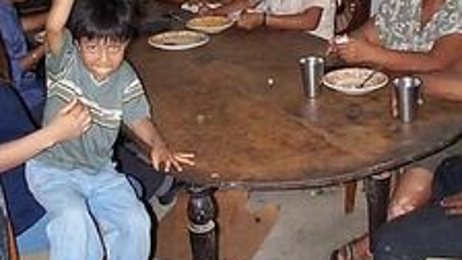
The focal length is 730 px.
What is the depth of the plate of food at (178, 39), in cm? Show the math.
Opposite edges: (148, 40), (208, 40)
Actual size ≈ 22.9 cm
Apparent size = 208 - 148 = 60 px
Distance = focal length * actual size / apparent size = 730 * 22.9 / 60 = 278.6 cm
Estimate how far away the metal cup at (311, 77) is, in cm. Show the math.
Opposite edges: (309, 55), (316, 98)
Actual size ≈ 12.7 cm
Apparent size = sqrt((316 - 309)^2 + (98 - 55)^2) = 44 px
Distance = focal length * actual size / apparent size = 730 * 12.7 / 44 = 210.7 cm
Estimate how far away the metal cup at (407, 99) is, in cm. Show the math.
Opposite edges: (407, 75), (407, 123)
Actual size ≈ 12.7 cm
Apparent size = 123 - 75 = 48 px
Distance = focal length * actual size / apparent size = 730 * 12.7 / 48 = 193.1 cm
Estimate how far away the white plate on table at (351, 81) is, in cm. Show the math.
Opposite edges: (321, 81), (388, 81)
Actual size ≈ 20.2 cm
Apparent size = 388 - 321 = 67 px
Distance = focal length * actual size / apparent size = 730 * 20.2 / 67 = 220.1 cm
